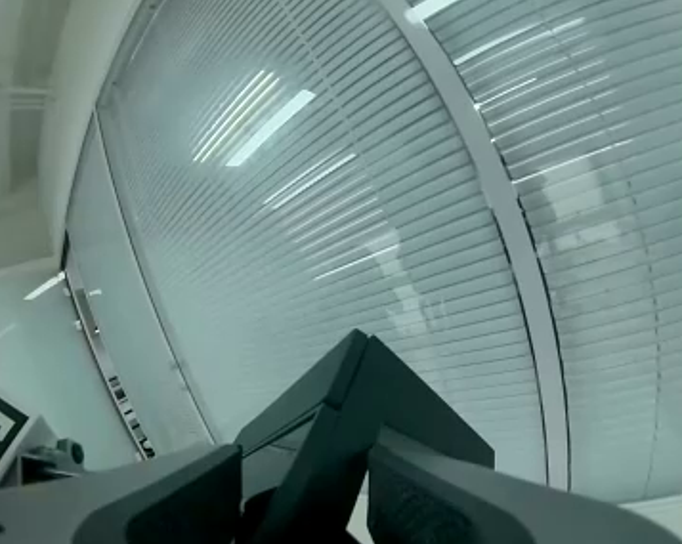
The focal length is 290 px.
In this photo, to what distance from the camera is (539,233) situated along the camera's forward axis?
0.359 m

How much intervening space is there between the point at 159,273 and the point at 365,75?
0.895m

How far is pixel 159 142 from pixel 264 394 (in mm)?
830

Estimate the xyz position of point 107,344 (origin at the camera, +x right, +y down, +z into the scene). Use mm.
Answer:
(-1549, 444, 1525)

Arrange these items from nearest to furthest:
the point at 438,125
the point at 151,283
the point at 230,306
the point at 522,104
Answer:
the point at 522,104 → the point at 438,125 → the point at 230,306 → the point at 151,283

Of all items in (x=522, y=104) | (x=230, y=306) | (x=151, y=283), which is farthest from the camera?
(x=151, y=283)

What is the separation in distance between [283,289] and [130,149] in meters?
0.847

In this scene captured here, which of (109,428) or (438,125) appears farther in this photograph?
(109,428)

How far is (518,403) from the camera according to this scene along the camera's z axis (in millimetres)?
412

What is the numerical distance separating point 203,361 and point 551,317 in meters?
0.945

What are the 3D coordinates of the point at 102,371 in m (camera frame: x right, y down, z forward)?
(-2.328, 0.912, 2.159)

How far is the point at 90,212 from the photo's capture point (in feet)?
4.097

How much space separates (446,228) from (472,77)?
0.728ft

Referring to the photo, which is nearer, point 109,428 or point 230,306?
point 230,306

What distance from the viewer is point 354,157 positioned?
48.5 cm

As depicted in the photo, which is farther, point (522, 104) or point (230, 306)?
point (230, 306)

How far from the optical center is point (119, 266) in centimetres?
111.5

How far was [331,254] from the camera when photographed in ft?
1.793

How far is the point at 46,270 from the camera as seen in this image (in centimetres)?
208.7

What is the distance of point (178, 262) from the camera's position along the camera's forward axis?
2.715 feet

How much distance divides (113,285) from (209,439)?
91.2 centimetres

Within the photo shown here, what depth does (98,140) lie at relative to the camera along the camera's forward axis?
1.036 metres

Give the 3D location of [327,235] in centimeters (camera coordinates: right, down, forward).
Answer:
(-2.4, -6.8, 54.2)
